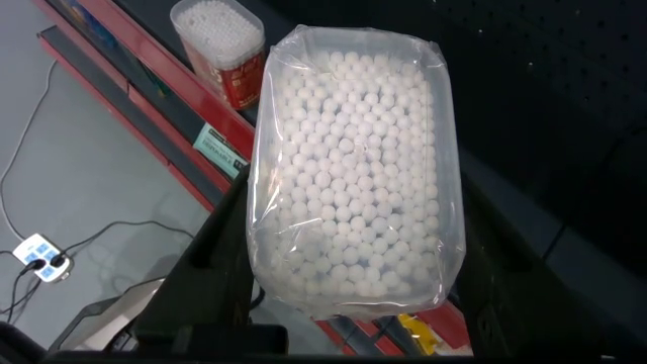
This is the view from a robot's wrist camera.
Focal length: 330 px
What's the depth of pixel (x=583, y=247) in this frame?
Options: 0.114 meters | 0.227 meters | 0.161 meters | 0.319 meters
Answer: 0.319 meters
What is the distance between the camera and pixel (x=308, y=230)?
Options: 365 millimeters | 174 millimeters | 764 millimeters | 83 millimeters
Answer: 83 millimeters
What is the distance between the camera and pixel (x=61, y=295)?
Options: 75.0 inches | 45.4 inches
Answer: 45.4 inches
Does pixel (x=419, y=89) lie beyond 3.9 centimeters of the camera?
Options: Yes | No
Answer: Yes
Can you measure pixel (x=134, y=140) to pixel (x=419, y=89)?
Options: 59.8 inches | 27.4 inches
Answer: 59.8 inches
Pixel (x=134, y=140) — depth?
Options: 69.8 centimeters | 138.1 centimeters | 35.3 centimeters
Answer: 138.1 centimeters
